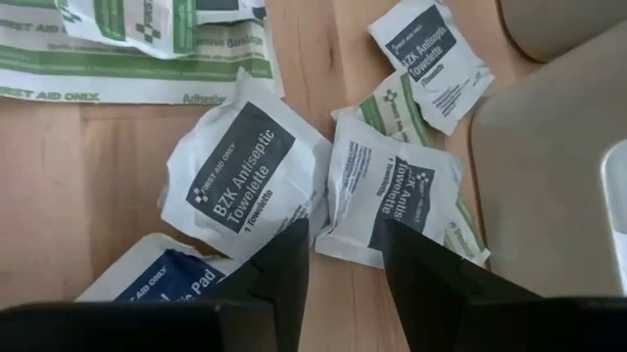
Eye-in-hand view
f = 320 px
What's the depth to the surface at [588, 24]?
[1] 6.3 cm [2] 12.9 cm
2
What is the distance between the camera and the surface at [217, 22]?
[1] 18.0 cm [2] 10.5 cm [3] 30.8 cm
2
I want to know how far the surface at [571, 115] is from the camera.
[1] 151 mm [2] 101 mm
2
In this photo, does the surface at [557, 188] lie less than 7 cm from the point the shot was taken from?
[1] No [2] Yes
1
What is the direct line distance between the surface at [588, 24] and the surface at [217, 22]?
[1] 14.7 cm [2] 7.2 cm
1
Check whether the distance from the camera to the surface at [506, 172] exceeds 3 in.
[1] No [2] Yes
2
